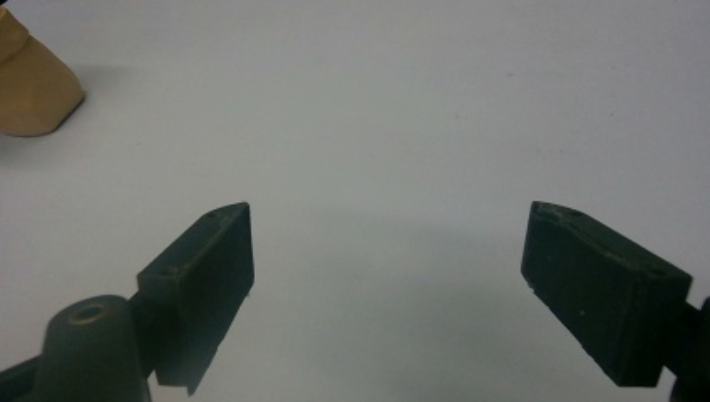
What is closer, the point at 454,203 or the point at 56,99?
the point at 454,203

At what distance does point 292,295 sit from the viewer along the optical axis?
7.11 inches

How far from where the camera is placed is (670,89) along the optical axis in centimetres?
20.8

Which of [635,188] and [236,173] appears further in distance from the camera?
[236,173]

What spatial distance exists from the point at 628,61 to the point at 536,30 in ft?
0.21

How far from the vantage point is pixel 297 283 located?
184 mm

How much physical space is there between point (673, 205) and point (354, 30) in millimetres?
251

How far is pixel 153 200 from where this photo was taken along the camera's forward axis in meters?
0.24

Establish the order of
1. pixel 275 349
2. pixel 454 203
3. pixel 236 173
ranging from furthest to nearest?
pixel 236 173 > pixel 454 203 > pixel 275 349

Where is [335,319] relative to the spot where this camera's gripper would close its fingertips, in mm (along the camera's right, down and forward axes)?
(-18, 49, 57)

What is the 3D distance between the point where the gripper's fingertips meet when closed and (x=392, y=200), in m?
0.09

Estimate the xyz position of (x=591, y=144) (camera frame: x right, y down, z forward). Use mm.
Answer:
(129, -30, 197)

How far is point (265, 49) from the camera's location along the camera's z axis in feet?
1.05

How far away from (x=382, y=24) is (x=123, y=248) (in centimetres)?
25.6

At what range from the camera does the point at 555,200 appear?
183 millimetres

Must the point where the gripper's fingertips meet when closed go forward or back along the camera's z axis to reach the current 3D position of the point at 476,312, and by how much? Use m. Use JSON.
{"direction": "forward", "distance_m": 0.047}

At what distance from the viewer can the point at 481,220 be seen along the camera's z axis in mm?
184

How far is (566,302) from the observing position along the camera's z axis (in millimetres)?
80

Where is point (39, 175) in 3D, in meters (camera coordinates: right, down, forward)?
(-0.243, -0.019, 0.278)

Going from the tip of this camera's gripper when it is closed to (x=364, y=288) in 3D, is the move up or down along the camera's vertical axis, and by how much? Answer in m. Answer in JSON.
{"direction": "down", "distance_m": 0.036}

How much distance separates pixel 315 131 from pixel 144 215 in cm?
12.2

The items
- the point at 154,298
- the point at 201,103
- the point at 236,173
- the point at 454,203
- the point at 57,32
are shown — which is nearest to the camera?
the point at 154,298

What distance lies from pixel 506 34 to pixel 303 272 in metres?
0.22

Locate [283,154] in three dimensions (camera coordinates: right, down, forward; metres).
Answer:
(-0.046, -0.030, 0.238)

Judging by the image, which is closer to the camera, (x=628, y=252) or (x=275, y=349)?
(x=628, y=252)

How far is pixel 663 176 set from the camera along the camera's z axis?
0.18 m

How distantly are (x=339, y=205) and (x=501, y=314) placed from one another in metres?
0.10
